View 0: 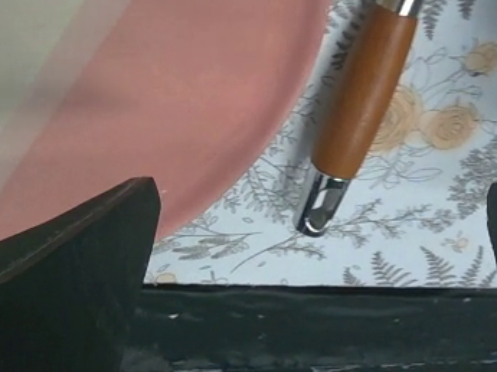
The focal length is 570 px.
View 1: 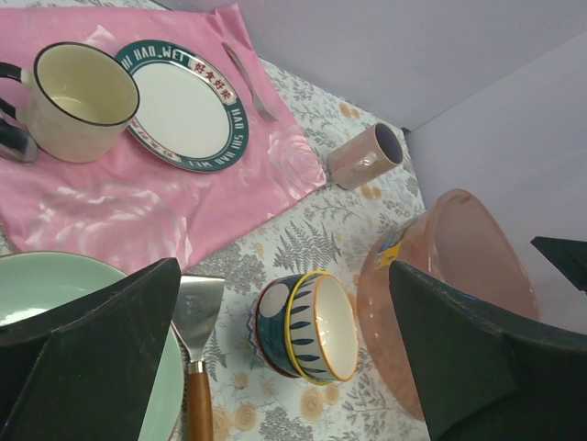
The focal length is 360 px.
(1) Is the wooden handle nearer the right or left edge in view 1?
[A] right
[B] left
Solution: B
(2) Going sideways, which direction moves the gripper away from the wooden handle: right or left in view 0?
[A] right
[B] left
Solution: B
